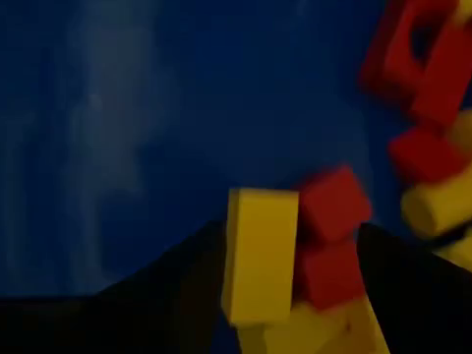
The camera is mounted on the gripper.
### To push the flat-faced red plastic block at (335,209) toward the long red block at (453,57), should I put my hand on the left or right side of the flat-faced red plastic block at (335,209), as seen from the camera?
left

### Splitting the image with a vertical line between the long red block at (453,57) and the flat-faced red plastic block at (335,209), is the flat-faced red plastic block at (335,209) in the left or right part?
left

